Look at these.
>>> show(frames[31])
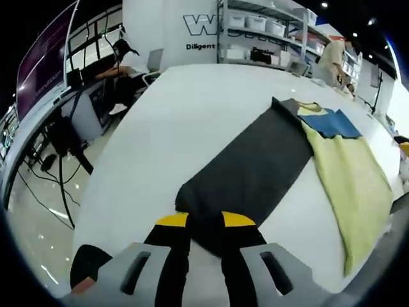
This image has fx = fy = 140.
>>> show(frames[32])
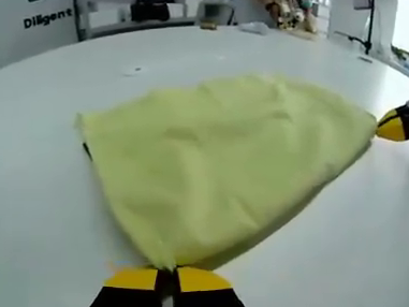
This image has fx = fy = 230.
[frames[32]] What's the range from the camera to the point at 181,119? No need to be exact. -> 9 inches.
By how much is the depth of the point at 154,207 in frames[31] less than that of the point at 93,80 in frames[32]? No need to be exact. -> 9 inches.
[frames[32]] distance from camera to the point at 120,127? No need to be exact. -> 8 inches.
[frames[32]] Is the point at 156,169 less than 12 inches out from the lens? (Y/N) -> Y.
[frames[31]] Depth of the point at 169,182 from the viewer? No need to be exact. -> 6 inches.
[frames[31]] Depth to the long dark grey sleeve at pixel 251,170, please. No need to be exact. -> 6 inches.
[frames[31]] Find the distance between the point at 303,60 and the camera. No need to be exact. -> 62 inches.
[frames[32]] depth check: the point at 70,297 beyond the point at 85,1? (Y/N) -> N.
